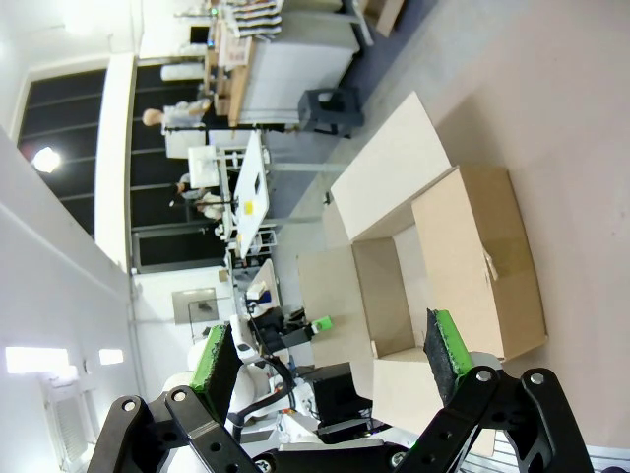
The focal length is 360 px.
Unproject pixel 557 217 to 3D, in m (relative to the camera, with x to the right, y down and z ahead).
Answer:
(0.312, -0.037, 0.389)

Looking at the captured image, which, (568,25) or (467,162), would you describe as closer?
(568,25)

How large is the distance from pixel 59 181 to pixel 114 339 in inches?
103.26

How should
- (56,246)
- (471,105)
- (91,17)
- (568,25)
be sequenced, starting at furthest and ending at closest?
(91,17), (56,246), (471,105), (568,25)

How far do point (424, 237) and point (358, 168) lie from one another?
19.1cm

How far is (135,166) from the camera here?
17.163ft

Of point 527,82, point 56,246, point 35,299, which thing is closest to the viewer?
point 527,82

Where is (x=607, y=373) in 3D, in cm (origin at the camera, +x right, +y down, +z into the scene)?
(36.0, 15.8, 31.6)

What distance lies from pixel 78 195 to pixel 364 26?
4621 mm

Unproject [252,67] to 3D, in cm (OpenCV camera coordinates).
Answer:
(-42.1, -119.7, 219.2)

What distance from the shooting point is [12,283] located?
1.77 meters

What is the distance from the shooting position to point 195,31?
4405 mm

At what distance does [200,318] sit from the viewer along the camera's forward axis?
207.27 inches

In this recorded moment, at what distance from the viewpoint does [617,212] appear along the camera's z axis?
303 millimetres

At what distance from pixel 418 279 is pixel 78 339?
326.6 centimetres

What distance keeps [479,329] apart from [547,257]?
5.36 inches

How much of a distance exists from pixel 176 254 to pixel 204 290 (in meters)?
0.70

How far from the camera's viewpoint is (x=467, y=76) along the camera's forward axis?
1.648 feet

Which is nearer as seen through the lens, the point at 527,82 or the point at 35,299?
the point at 527,82

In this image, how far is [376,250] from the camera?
0.75m

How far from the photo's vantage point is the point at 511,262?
410 millimetres

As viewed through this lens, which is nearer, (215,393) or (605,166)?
(215,393)

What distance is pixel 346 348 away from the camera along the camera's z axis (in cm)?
71.5
